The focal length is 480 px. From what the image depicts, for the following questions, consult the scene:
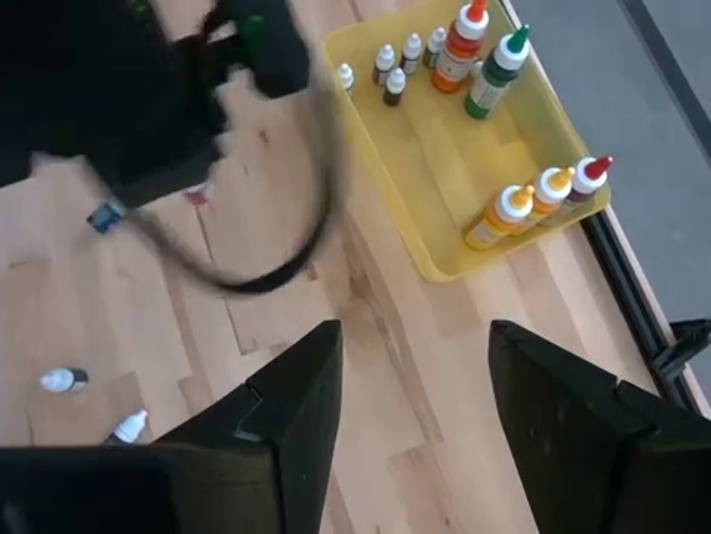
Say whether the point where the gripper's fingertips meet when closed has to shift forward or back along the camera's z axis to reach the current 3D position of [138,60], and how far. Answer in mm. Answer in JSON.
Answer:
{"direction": "forward", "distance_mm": 42}

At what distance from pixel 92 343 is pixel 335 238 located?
0.231 meters

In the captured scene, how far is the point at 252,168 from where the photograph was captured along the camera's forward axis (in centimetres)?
47.4

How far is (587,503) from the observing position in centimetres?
7.1

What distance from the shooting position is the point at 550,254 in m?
0.478

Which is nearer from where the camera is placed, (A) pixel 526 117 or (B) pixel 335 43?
(B) pixel 335 43

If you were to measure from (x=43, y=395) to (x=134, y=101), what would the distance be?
1.158 ft

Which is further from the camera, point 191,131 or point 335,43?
point 335,43

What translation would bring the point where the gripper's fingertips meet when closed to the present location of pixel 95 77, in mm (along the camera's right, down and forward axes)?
(-95, -75, 41)

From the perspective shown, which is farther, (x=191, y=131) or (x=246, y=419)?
(x=191, y=131)

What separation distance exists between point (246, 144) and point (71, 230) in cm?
17.7

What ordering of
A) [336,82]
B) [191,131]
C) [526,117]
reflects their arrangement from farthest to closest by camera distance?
1. [526,117]
2. [336,82]
3. [191,131]

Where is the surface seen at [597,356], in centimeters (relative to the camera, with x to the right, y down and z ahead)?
(23.6, 8.7, 45.7)

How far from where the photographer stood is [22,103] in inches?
5.79

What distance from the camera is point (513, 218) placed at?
1.256ft

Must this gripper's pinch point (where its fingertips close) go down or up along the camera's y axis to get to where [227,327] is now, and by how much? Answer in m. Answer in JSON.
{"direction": "down", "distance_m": 0.036}

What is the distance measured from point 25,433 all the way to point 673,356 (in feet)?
1.860

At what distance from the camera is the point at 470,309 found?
0.458 m

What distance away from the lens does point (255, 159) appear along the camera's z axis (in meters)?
0.477

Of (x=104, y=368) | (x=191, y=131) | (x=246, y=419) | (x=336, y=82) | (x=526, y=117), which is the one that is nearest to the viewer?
(x=246, y=419)

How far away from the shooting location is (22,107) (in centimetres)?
14.8

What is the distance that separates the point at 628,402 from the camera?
0.068 m

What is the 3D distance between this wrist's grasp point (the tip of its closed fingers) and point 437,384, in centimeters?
34.8

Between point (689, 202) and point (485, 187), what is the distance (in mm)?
1369

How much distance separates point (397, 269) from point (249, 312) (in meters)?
0.143

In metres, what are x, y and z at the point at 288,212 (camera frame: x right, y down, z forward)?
(-0.064, -0.052, 0.466)

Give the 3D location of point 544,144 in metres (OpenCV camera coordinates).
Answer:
(0.198, -0.128, 0.494)
